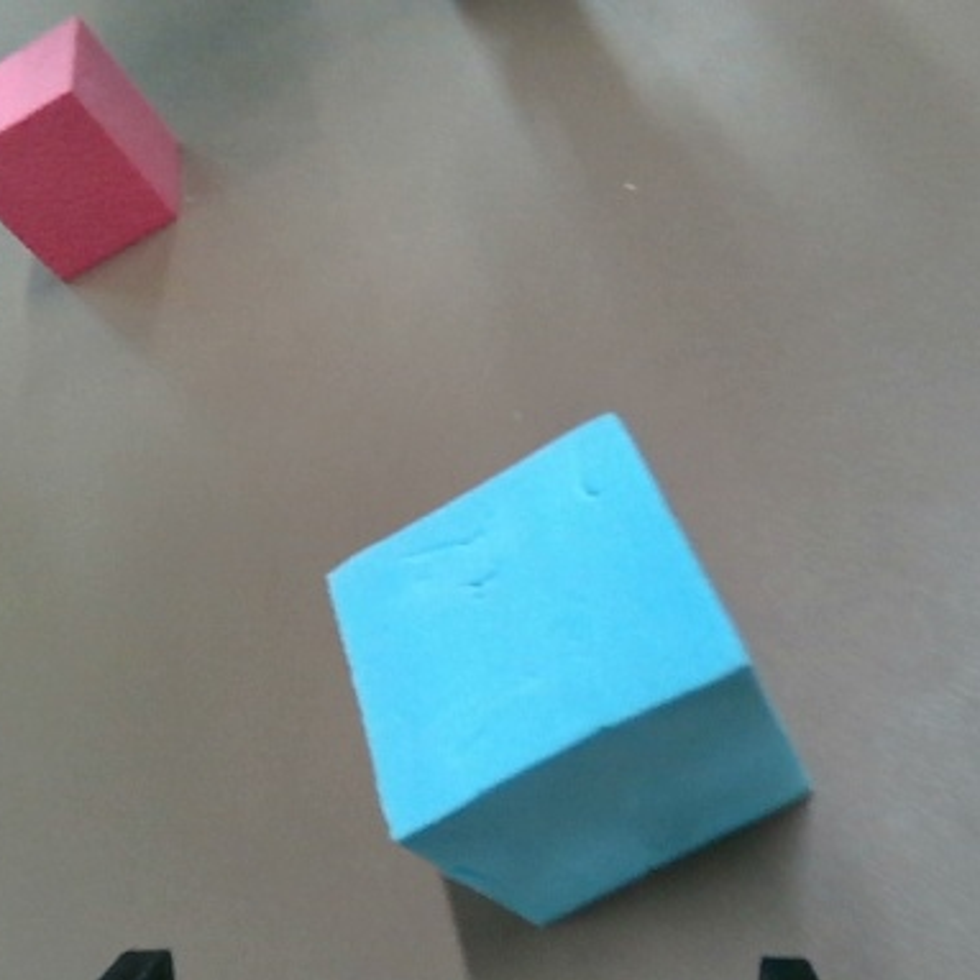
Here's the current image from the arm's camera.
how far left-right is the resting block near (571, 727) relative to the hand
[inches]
It comes to 0.6 inches right.
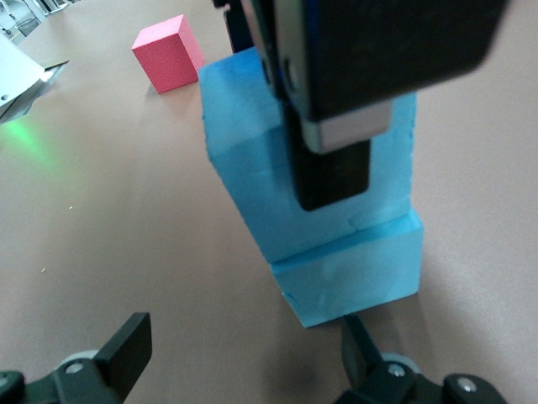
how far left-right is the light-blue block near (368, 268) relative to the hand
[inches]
It comes to 2.1 inches right.
